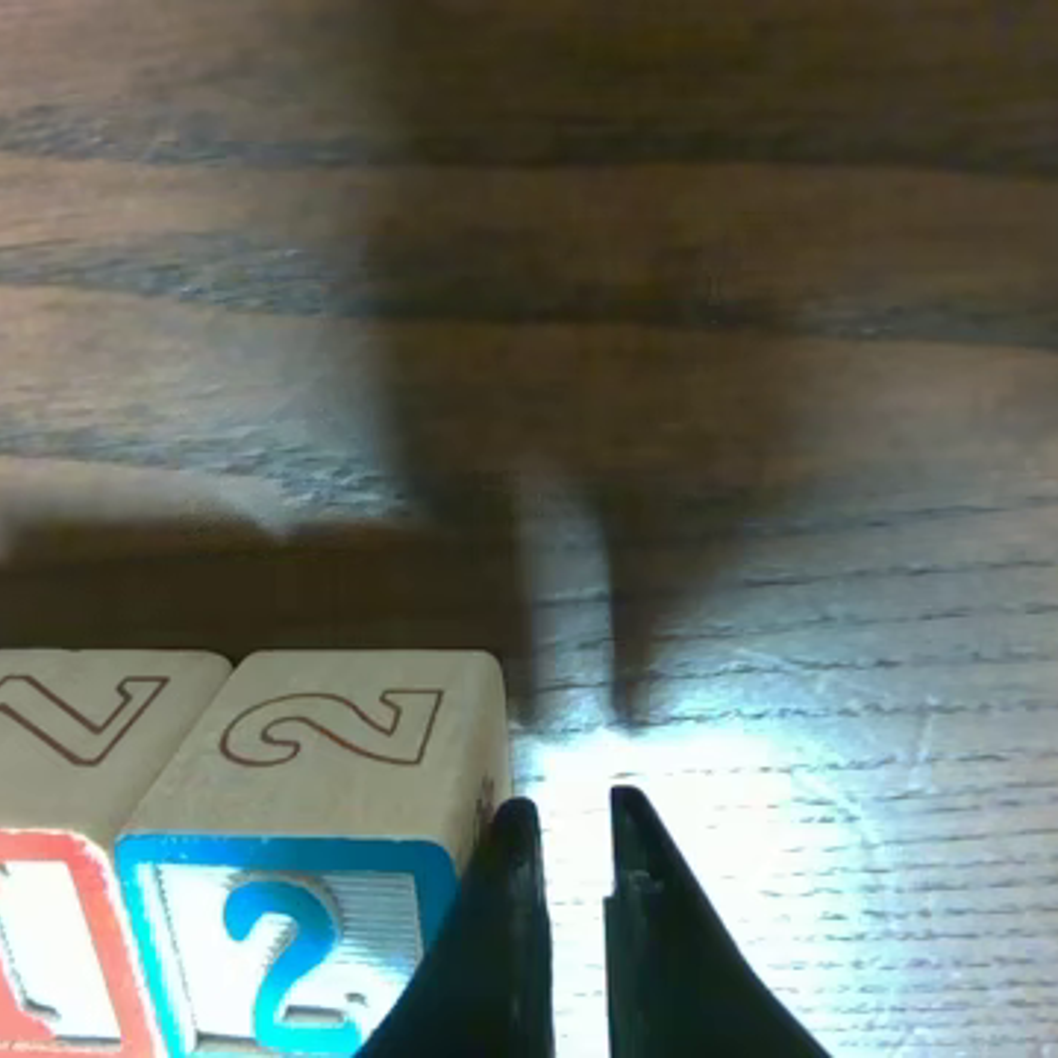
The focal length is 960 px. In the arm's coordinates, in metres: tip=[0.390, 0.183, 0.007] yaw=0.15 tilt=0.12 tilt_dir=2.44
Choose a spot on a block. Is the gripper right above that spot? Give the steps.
Block: pixel (310, 818)
Going straight down, the gripper lands at: (556, 786)
Error right in the picture ≈ -0.019 m
Error up in the picture ≈ 0.014 m, ignoring height (the point only appears below the landing spot because of the viewpoint)
Picture right, in the arm's axes = (cos(yaw), sin(yaw)) = (cos(0.15), sin(0.15)) = (0.989, 0.149)
Picture up, in the arm's axes = (-sin(yaw), cos(yaw)) = (-0.149, 0.989)
Move = error right × picture right + error up × picture up = -0.019 × (0.989, 0.149) + 0.014 × (-0.149, 0.989) = (-0.021, 0.011) m
New position = tip + move = (0.390, 0.183) + (-0.021, 0.011) = (0.369, 0.194) m
Distance to move = √((-0.021)² + 0.011²) = 0.024 m
Lined up (within 0.02 m)? 0.024 ≥ 0.02, so no
